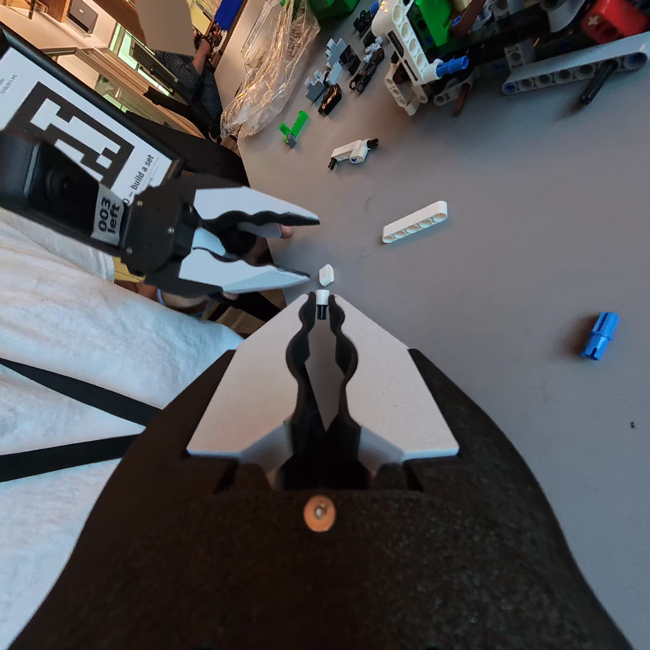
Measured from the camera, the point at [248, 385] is 8.2 centimeters away.
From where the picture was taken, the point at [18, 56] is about 46.3 centimeters away.
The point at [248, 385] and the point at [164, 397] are 20.2 centimeters apart.
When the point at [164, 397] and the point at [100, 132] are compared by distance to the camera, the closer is the point at [164, 397].
